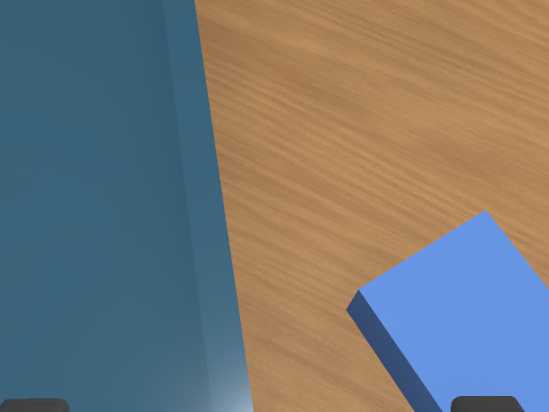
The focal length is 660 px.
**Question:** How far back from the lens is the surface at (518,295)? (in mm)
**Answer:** 125

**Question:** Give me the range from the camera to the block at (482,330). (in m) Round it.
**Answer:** 0.12

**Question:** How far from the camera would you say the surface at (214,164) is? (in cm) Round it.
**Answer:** 13

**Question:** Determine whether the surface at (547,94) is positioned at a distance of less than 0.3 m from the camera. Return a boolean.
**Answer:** true

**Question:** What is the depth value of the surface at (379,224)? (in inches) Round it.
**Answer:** 6

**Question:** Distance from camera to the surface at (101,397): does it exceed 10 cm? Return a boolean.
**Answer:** true

